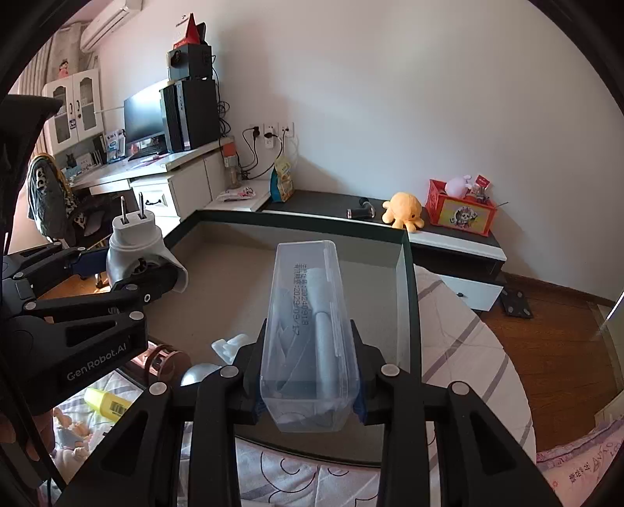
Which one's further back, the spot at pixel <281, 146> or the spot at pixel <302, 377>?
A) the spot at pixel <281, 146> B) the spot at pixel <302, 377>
A
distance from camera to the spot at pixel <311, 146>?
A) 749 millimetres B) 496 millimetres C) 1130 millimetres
C
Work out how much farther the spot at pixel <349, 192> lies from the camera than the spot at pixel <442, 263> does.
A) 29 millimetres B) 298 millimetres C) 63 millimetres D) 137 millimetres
B
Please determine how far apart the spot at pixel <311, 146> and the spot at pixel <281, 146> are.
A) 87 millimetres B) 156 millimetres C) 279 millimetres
B
